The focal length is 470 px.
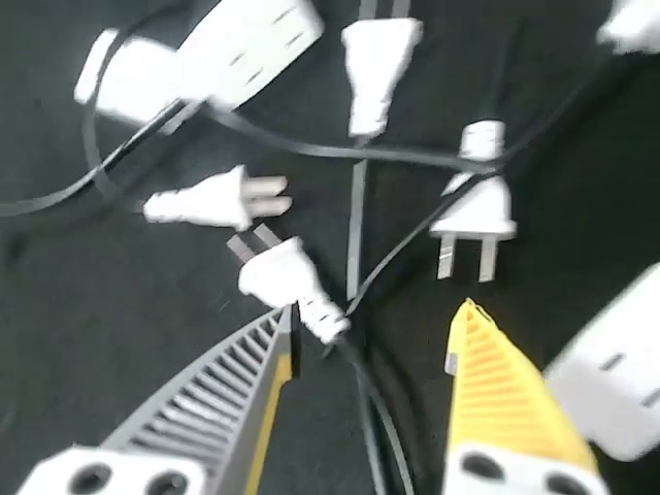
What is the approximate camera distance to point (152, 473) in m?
0.070

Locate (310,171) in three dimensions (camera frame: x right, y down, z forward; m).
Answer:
(-0.003, -0.027, 0.183)

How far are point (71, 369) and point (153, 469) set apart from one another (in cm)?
16.9

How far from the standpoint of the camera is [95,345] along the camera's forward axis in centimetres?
21.0

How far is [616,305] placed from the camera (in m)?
0.129

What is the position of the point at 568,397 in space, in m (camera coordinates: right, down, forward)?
(0.070, 0.044, 0.131)

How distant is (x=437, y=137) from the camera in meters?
0.167

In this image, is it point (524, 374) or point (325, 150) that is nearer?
point (524, 374)

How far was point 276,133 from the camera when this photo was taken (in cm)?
18.8

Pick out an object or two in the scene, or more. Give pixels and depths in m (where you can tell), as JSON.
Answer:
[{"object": "socket block", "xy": [254, 40], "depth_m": 0.176}, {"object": "black cable", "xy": [364, 397]}]

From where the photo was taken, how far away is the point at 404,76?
6.88 inches

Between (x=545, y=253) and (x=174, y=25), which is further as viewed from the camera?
(x=174, y=25)

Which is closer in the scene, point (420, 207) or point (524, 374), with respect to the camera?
point (524, 374)

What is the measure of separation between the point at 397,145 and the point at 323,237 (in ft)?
0.143

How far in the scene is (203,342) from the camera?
0.190m

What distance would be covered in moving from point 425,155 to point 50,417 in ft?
0.658

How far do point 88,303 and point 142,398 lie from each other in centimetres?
5.2

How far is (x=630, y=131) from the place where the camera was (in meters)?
0.146
